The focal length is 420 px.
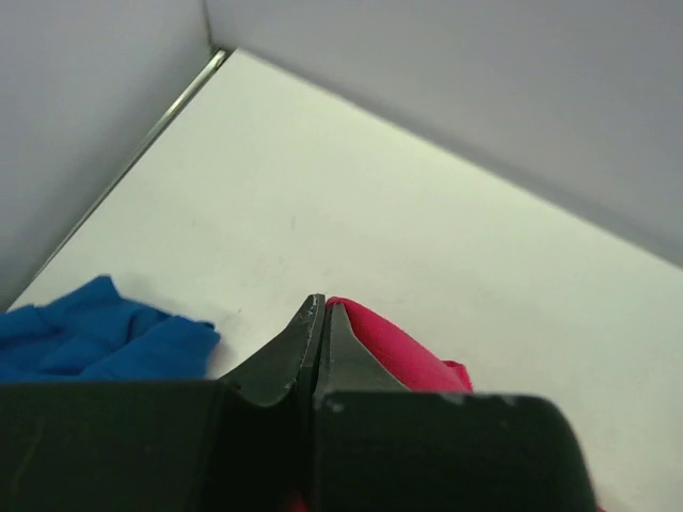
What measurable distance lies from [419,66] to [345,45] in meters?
0.09

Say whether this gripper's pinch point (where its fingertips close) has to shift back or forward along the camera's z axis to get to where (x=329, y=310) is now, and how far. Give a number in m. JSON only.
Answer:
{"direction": "back", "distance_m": 0.021}

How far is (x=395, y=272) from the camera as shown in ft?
1.54

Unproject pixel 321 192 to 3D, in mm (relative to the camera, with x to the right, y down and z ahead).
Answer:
(-21, -81, 497)

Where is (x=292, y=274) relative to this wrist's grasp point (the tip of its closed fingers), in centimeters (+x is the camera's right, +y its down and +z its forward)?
(-4.5, -0.2, 30.5)

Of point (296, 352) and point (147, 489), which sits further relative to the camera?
point (296, 352)

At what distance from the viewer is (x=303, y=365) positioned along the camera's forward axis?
0.09 metres

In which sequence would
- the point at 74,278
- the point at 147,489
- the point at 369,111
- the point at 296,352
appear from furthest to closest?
the point at 369,111 > the point at 74,278 > the point at 296,352 > the point at 147,489

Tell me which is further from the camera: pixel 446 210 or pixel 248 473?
pixel 446 210

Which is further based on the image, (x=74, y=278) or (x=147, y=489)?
(x=74, y=278)

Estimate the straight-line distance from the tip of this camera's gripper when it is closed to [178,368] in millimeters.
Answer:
230

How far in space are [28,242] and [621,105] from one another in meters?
0.62

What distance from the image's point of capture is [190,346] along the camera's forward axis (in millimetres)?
337

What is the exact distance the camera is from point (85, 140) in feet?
1.48

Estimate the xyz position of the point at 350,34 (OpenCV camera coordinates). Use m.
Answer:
(0.013, -0.255, 0.470)

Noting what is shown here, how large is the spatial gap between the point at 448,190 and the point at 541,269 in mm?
145

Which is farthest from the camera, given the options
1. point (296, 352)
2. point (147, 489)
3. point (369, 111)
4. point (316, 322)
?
point (369, 111)

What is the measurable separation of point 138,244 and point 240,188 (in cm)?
12.7

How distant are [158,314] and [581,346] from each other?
0.44 metres

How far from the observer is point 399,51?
0.46 metres

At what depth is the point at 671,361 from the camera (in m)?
0.47

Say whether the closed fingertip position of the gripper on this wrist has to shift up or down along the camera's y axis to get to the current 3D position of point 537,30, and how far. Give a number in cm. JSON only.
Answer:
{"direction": "up", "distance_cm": 22.6}

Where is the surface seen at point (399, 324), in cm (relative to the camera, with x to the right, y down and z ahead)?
(6.4, 6.8, 44.7)

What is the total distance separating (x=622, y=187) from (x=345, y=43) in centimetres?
36.2

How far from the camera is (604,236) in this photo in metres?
0.52

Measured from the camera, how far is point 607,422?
433mm

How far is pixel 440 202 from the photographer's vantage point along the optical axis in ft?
1.68
